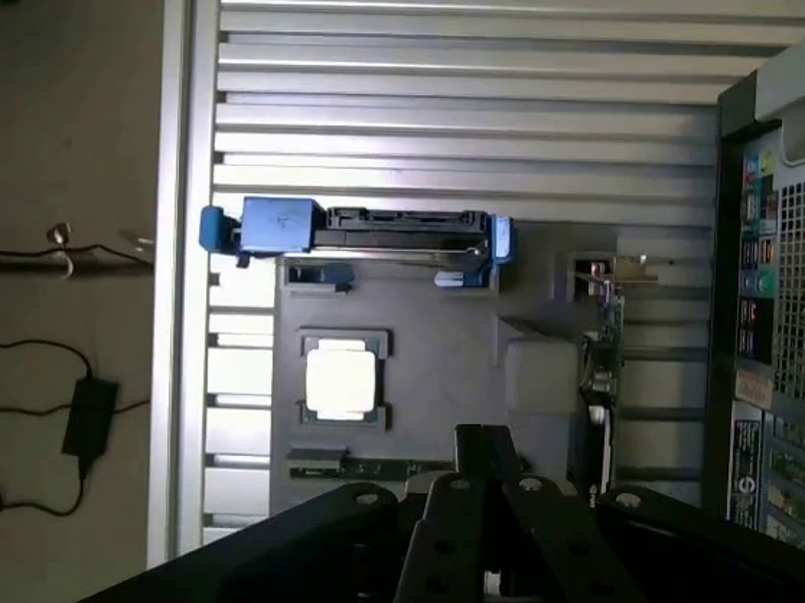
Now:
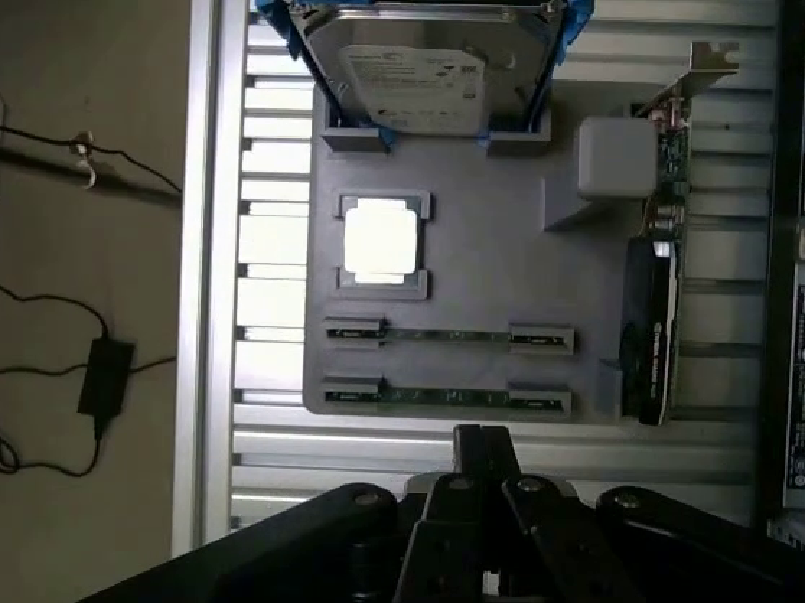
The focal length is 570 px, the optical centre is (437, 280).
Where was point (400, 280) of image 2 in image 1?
[359, 417]
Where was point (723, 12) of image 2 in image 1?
[669, 152]
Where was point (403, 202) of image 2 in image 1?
[362, 343]
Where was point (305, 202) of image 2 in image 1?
[270, 335]
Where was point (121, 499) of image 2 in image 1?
[106, 539]
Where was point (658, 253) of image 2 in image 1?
[594, 417]
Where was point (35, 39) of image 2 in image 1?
[16, 80]
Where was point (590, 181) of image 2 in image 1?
[516, 402]
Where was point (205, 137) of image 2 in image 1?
[173, 272]
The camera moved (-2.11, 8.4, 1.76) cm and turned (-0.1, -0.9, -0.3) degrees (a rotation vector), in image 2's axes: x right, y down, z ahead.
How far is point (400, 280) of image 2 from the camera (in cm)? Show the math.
In image 1: (359, 417)
Lens distortion: small
Corrected for the turn = (359, 417) rotated by (0.1, 0.9, 0.3) degrees = (367, 415)
Parallax in y = 415 − 280 = 135 px
Pixels from centre = 415 − 280 = 135 px
Depth = (focal length × move down − pixels from centre × move ahead) ÷ parallax = (570 × 8.4 − 135 × 1.76) ÷ 135 = (4788 − 237.6) ÷ 135 = 4550.4 ÷ 135 = 33.7 cm
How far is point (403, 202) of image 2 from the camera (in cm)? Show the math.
In image 1: (362, 343)
Lens distortion: small
Corrected for the turn = (362, 343) rotated by (0.1, 0.9, 0.3) degrees = (371, 342)
Parallax in y = 342 − 202 = 140 px
Pixels from centre = 342 − 280 = 62 px
Depth = (focal length × move down − pixels from centre × move ahead) ÷ parallax = (570 × 8.4 − 62 × 1.76) ÷ 140 = (4788 − 109.12) ÷ 140 = 4678.88 ÷ 140 = 33.4 cm
